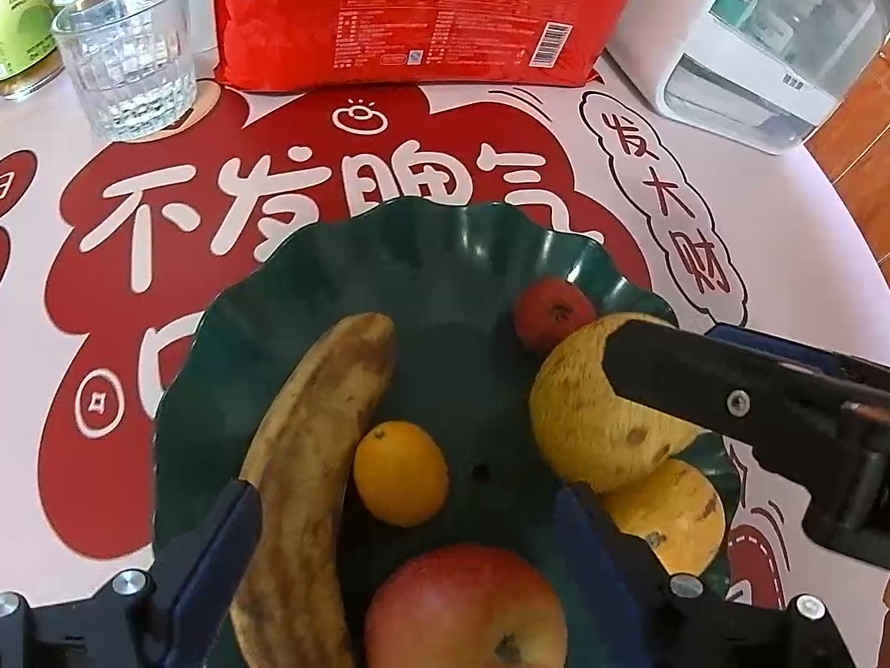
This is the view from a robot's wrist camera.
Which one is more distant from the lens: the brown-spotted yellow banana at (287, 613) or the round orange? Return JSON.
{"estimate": "round orange"}
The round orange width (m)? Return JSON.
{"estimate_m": 0.030}
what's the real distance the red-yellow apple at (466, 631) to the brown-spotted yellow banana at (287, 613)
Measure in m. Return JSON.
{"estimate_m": 0.051}
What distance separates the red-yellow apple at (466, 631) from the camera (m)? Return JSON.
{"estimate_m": 0.107}
